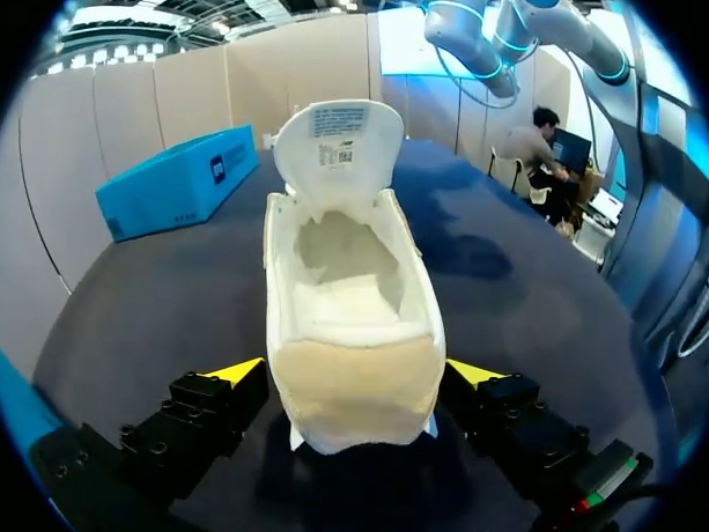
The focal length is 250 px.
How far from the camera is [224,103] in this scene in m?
1.932

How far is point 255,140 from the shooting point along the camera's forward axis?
224.4 cm

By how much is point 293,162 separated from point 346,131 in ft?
0.125

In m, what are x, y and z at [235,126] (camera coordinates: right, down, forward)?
(-1.314, -1.544, 2.150)

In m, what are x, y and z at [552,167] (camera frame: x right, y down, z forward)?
(1.562, -0.795, 1.344)

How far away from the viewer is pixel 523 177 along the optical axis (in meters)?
1.493

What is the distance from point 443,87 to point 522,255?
2.088 m

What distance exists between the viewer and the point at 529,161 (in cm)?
142.0

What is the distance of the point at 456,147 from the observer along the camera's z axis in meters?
1.898

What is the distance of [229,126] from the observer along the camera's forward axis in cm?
213.1

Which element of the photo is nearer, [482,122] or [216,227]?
[216,227]

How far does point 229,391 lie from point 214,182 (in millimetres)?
459

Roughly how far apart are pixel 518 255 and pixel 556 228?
1.884m

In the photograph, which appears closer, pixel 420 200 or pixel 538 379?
pixel 538 379

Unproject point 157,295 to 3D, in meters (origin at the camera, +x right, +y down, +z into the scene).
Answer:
(-0.251, 0.036, 0.236)

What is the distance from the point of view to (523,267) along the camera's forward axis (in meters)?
0.256

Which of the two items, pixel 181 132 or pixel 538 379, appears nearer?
pixel 538 379

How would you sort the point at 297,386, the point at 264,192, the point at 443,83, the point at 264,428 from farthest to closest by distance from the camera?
1. the point at 443,83
2. the point at 264,192
3. the point at 264,428
4. the point at 297,386

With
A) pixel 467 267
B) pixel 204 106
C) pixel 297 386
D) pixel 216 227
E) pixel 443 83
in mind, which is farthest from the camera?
pixel 204 106

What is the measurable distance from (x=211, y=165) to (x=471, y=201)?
500 mm

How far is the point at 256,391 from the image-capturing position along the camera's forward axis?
3.55 inches

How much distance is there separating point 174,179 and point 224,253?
19.0 centimetres

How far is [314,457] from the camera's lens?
0.119 meters
